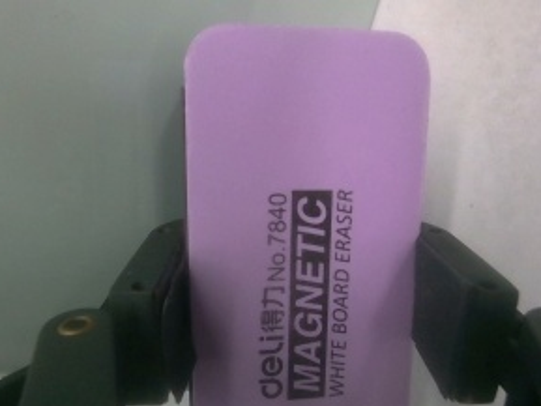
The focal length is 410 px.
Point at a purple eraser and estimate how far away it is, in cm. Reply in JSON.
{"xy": [307, 98], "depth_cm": 7.4}
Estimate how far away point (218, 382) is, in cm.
7.7
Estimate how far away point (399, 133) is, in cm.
7.6
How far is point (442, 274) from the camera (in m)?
0.071
